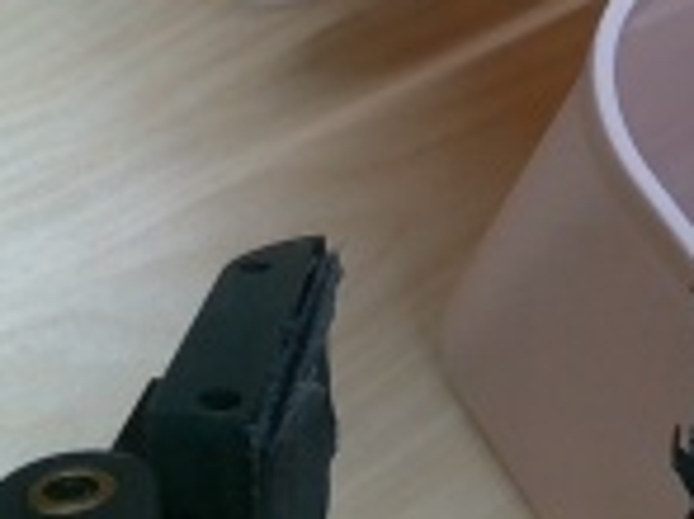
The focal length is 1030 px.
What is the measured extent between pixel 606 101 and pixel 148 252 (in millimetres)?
145

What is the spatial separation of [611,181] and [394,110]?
14.3 cm

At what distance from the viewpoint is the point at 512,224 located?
0.182m

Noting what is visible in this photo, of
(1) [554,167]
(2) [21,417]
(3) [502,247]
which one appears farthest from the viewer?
(2) [21,417]

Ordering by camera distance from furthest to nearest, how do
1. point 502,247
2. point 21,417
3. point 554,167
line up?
point 21,417 → point 502,247 → point 554,167

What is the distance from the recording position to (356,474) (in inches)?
9.38

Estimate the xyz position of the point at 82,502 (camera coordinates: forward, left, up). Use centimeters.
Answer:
(7.2, 1.8, -1.7)

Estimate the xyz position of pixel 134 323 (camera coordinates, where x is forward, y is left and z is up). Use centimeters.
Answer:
(24.5, 4.9, -1.5)

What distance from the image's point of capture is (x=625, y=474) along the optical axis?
181 millimetres

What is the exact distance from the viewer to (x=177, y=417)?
7.6 centimetres

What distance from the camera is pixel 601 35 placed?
0.137 metres

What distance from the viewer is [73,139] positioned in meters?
0.259

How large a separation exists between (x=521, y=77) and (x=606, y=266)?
0.143 metres

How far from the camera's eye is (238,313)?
0.296 ft

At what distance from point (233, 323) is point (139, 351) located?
159mm

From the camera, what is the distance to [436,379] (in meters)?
0.249

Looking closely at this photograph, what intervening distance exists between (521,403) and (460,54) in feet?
0.375

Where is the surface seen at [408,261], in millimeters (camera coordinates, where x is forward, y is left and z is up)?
(259, -16, -1)

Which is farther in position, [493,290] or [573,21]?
[573,21]

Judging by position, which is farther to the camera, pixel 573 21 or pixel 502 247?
pixel 573 21

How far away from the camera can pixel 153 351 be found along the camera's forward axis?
24.3cm

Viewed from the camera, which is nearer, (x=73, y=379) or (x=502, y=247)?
(x=502, y=247)

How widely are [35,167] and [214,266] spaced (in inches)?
1.95
